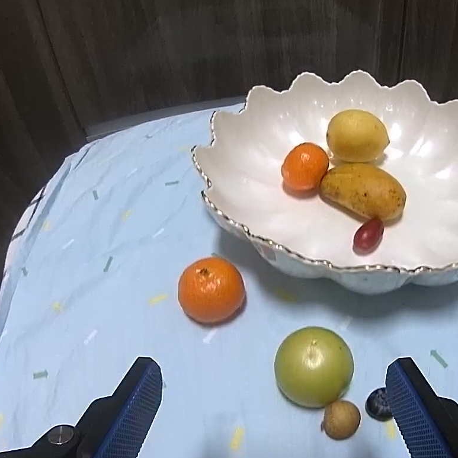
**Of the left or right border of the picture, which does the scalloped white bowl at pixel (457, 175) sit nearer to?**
right

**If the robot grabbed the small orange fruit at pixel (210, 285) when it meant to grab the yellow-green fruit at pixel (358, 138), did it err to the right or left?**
left

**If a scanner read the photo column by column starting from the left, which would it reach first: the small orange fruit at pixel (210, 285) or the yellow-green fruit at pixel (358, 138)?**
the small orange fruit

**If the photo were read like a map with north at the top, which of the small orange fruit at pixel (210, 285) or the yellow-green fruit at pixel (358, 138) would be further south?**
the small orange fruit

